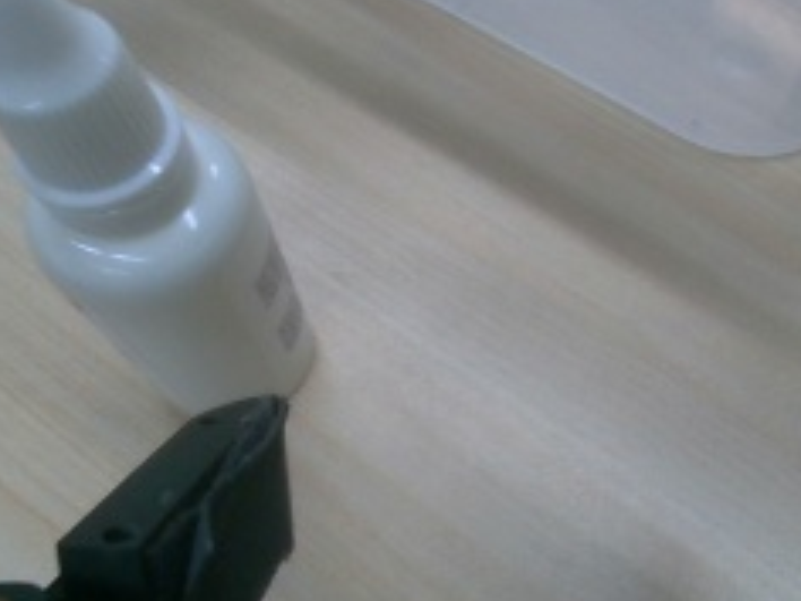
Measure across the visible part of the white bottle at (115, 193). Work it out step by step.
Real size: about 2.7 cm
Edge pixels: (43, 266), (187, 122)
Apparent size = sqrt((187 - 43)^2 + (266 - 122)^2) = 204 px
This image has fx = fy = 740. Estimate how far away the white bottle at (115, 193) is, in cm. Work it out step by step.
Depth = focal length * real size / apparent size = 740 * 2.7 / 204 = 9.8 cm
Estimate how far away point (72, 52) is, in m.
0.075
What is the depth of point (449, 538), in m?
0.133
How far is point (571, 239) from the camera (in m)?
0.157
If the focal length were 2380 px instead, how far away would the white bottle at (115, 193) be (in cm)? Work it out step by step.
Depth = focal length * real size / apparent size = 2380 * 2.7 / 204 = 31.5 cm
